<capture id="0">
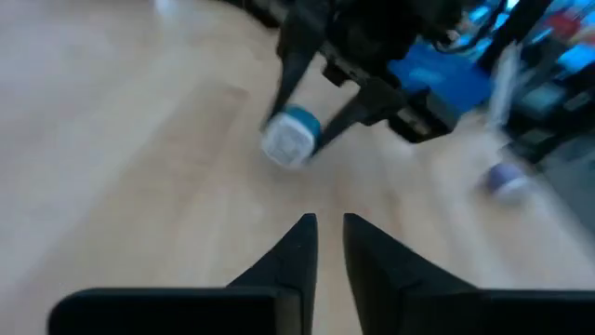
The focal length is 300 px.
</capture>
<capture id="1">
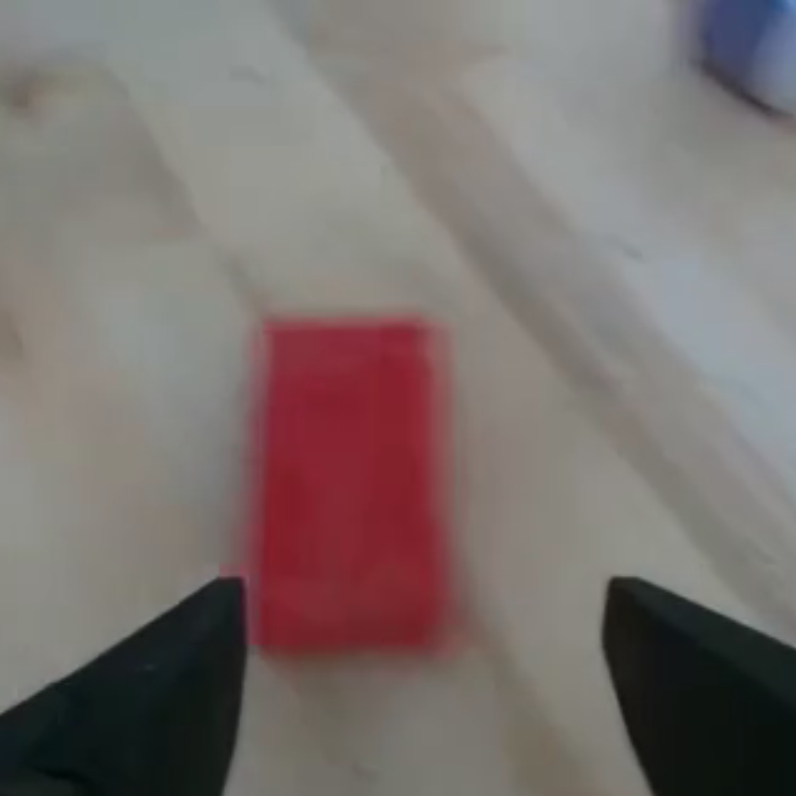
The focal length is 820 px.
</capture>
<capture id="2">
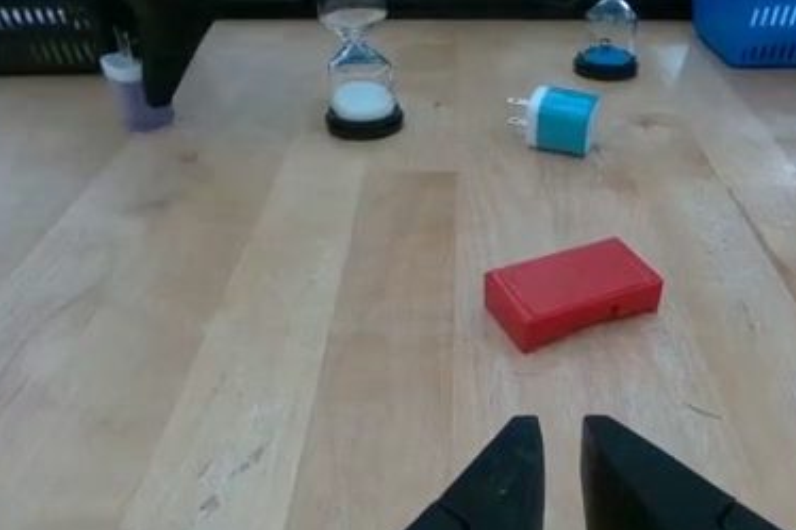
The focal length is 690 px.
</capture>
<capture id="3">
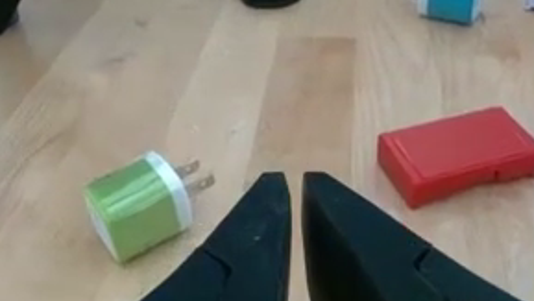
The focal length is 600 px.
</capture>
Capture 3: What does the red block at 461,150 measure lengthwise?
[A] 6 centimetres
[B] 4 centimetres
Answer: [A] 6 centimetres
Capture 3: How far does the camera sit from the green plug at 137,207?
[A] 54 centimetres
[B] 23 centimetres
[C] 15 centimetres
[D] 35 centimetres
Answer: [B] 23 centimetres
